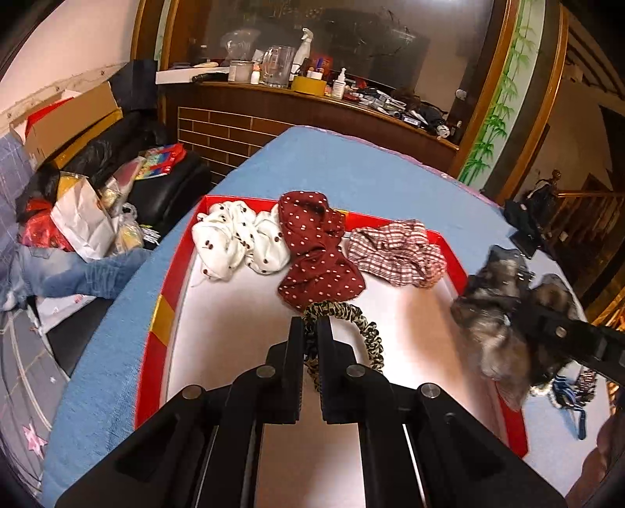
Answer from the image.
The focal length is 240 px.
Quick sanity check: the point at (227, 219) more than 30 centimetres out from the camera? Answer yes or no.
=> no
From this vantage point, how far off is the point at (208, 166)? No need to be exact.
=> around 86 centimetres
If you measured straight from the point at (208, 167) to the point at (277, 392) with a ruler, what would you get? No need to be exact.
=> around 98 centimetres
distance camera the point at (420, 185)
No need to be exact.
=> around 44 centimetres
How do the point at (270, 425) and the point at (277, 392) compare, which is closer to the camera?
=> the point at (277, 392)
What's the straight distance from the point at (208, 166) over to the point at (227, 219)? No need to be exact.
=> around 85 centimetres
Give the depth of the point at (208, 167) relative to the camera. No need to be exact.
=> around 86 centimetres
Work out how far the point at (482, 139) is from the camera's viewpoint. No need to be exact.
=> around 69 centimetres
